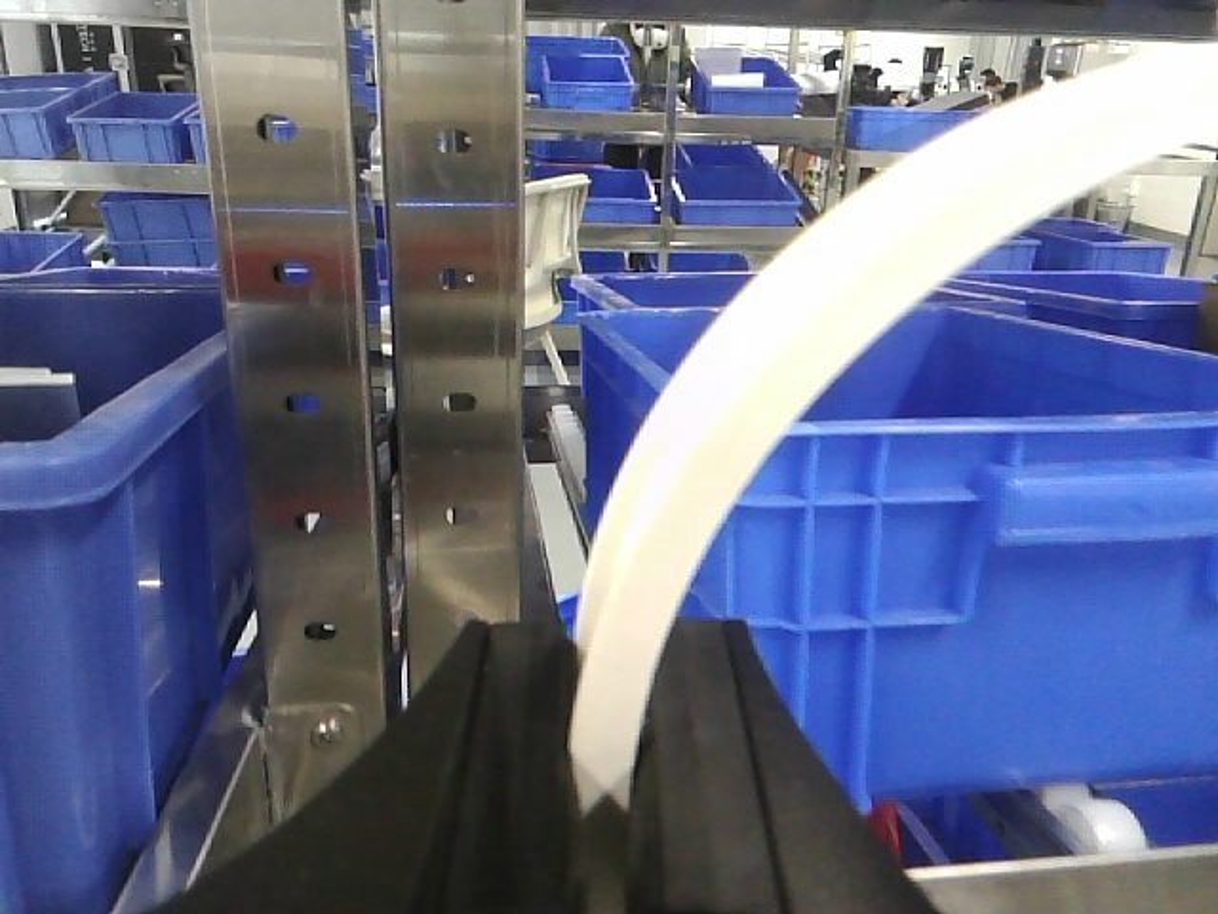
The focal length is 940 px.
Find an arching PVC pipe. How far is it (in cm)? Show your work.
Pixel: (762, 351)
Opposite edges: (579, 658), (1109, 65)
Apparent size = √((1109 − 579)² + (658 − 65)²) = 795 px
True size ≈ 7.6 cm
Depth = focal length × true size / apparent size = 940 × 7.6 / 795 = 9.0 cm
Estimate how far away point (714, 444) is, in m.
0.087
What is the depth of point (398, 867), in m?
0.067
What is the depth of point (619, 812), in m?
0.093
